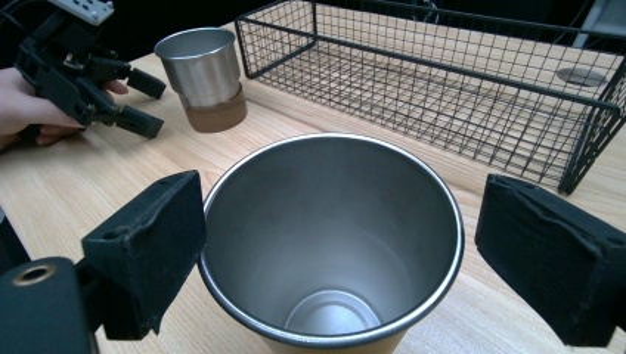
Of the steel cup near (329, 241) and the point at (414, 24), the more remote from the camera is the point at (414, 24).
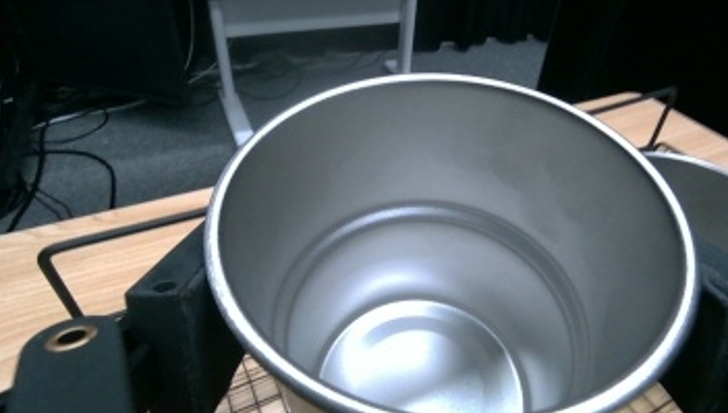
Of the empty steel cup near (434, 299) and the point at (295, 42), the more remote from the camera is the point at (295, 42).
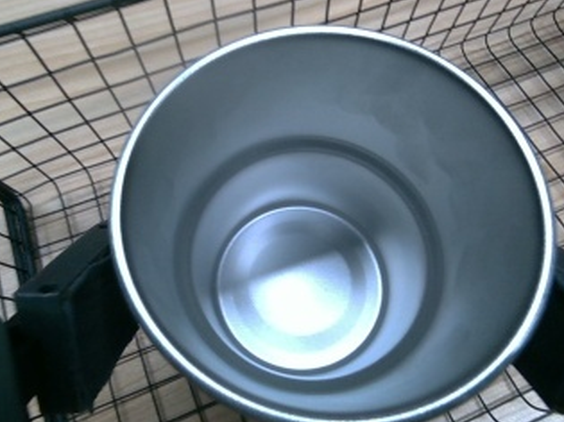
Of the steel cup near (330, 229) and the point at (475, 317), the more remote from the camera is the steel cup near (330, 229).
